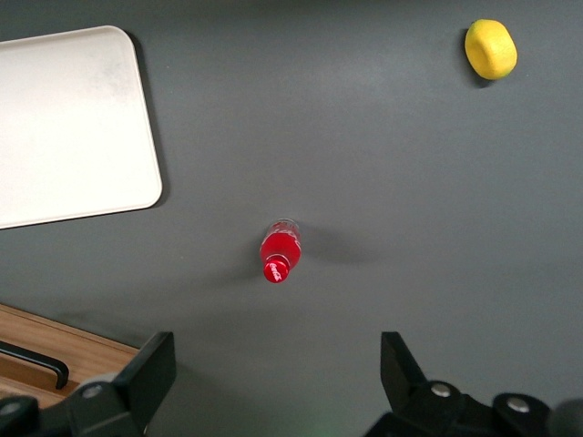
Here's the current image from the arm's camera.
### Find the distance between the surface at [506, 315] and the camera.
59.2 centimetres

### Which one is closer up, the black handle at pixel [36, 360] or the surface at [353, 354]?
the black handle at pixel [36, 360]

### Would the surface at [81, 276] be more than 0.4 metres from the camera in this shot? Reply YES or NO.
YES

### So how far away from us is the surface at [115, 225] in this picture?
56.3 centimetres

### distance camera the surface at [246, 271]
57.7 centimetres

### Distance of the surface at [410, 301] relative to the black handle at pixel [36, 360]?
55.7 centimetres

